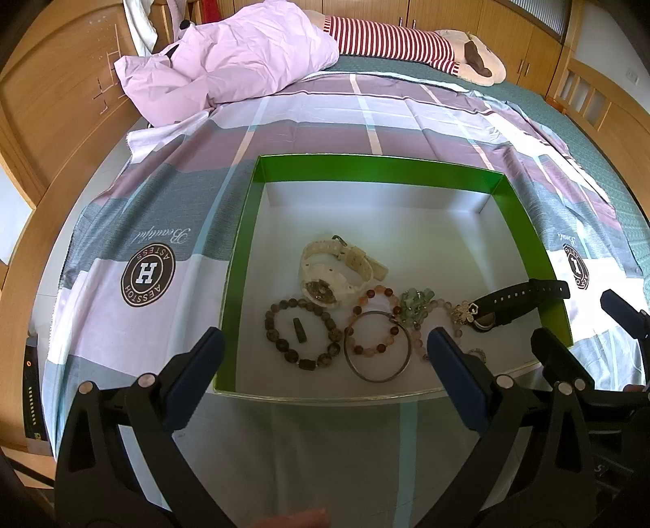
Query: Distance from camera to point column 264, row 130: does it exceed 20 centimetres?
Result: Yes
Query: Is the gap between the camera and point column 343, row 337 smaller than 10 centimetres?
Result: No
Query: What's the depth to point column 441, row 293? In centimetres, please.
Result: Approx. 22.3 centimetres
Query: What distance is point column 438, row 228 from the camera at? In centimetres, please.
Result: Approx. 26.3 centimetres
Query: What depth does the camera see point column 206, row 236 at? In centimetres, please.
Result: Approx. 24.3 centimetres
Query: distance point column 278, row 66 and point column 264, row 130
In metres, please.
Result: Approx. 0.214 metres
